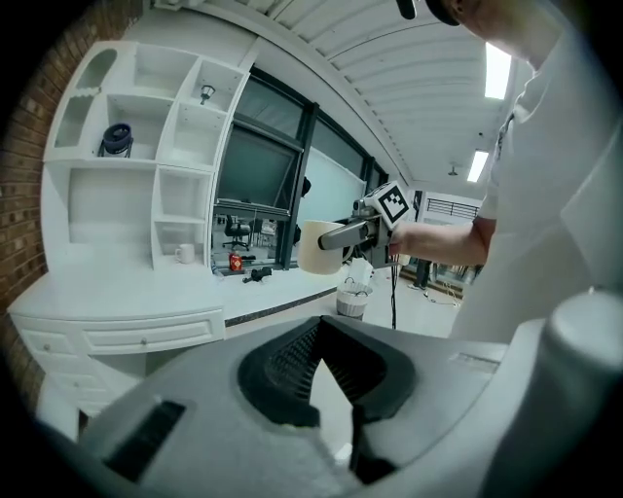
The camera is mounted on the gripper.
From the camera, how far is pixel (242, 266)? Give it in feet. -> Looks like 5.1 feet.
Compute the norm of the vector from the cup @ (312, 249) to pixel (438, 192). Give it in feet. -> approx 15.9 feet
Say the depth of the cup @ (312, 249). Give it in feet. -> I'd say 0.8 feet.
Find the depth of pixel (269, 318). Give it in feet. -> I'd say 4.8 feet.
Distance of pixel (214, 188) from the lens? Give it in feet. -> Pixel (214, 188) sits about 2.1 feet away.
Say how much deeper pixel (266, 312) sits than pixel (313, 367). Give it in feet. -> by 4.5 feet
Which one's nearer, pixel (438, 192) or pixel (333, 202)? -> Pixel (333, 202) sits closer.
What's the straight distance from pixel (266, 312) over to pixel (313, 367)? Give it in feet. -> It's about 5.2 feet.
